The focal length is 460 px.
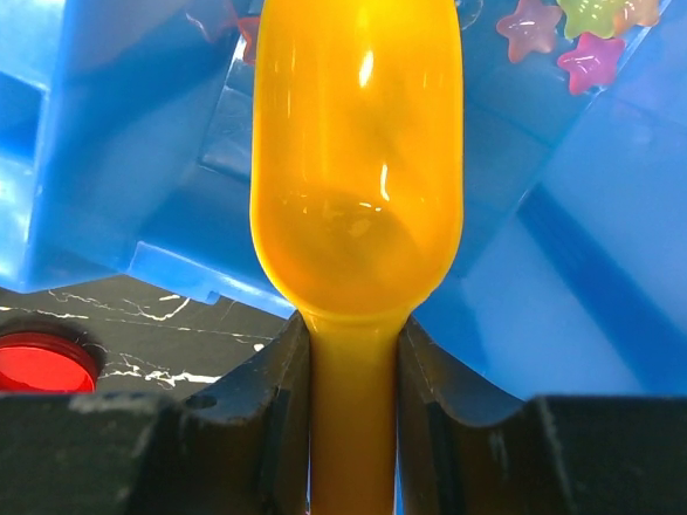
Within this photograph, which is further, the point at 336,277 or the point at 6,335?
the point at 6,335

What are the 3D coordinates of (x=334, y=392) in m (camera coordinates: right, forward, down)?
(-0.002, 0.114, 0.034)

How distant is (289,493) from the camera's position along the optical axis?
0.08m

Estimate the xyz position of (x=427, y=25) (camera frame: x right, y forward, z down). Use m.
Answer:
(0.023, 0.123, -0.063)

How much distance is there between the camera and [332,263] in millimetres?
117

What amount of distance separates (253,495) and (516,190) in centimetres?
22.3

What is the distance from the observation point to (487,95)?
219 mm

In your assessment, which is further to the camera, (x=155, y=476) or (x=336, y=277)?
(x=336, y=277)

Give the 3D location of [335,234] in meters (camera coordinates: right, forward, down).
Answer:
(-0.002, 0.117, -0.006)

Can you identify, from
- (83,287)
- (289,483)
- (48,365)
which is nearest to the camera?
(289,483)

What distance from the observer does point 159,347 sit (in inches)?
11.10

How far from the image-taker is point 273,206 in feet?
0.39

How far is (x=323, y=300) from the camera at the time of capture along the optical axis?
116 mm

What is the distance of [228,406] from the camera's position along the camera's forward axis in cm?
7.2

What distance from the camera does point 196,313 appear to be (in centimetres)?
27.1

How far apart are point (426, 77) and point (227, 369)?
238 millimetres

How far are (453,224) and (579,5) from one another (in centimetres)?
15.2

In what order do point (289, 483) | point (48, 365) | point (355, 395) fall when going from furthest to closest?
1. point (48, 365)
2. point (355, 395)
3. point (289, 483)

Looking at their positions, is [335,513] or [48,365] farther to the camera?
[48,365]

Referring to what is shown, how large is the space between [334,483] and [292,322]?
0.139ft

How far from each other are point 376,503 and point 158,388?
22.6 centimetres

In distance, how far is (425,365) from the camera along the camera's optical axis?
3.68 inches

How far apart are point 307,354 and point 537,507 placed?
78 mm
